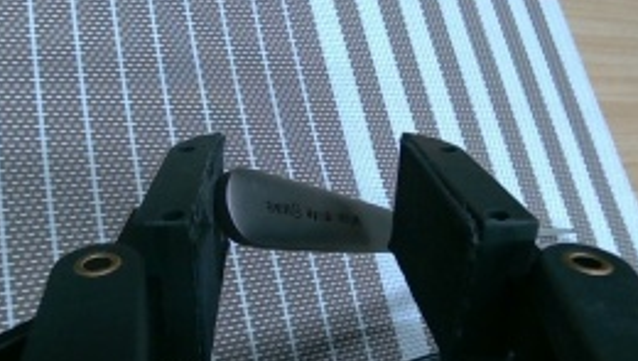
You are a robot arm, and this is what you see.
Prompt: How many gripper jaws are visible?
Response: Two

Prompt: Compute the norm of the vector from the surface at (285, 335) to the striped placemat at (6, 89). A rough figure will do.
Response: 4 in

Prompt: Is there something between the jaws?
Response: Yes, a metallic object

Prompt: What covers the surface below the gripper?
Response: A striped woven mat

